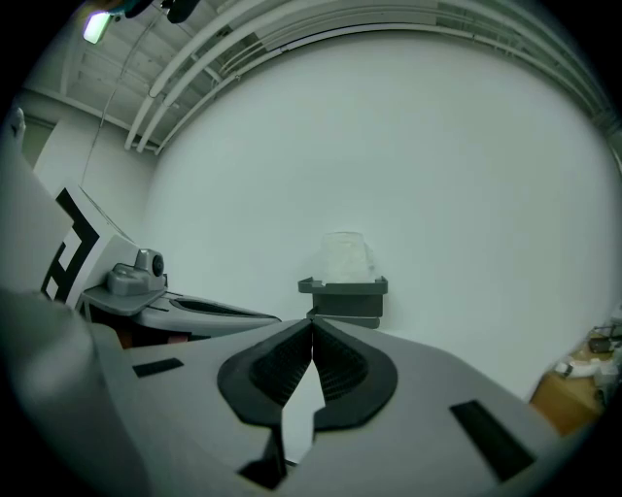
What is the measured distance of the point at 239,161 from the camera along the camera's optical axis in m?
0.485

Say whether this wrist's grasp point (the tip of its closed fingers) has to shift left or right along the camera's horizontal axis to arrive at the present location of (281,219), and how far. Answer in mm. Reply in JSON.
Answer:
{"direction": "left", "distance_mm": 81}

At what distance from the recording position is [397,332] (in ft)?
0.939

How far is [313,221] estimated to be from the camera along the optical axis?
14.92 inches

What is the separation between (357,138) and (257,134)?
389mm

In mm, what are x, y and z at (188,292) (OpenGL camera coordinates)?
(-585, -215, -555)

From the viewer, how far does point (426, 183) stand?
0.950ft

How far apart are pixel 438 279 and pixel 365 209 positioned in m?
0.237

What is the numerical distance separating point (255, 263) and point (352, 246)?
0.302m

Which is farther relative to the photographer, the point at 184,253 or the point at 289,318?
the point at 184,253

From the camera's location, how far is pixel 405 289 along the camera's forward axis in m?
0.291

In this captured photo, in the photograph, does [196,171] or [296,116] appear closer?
[296,116]

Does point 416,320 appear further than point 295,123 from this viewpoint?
No

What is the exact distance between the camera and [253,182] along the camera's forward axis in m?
0.454

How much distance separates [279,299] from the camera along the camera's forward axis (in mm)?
393

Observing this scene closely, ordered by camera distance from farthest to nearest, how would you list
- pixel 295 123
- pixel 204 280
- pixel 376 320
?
pixel 204 280, pixel 295 123, pixel 376 320

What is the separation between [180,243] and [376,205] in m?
0.865

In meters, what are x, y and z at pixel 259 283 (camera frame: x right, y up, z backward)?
(-0.159, -0.110, -0.418)

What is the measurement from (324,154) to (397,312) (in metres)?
0.457

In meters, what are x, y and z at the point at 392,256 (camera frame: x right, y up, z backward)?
(0.182, -0.022, -0.308)

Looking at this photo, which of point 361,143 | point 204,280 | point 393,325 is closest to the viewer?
point 393,325

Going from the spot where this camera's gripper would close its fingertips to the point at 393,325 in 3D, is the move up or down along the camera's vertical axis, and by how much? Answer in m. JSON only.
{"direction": "down", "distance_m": 0.129}

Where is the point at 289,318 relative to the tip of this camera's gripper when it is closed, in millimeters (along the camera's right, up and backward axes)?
(-56, -144, -270)

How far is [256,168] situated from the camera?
1.497ft

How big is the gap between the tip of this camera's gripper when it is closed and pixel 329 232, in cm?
27.6

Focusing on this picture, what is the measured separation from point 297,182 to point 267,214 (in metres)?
0.128

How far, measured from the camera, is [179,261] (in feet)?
1.941
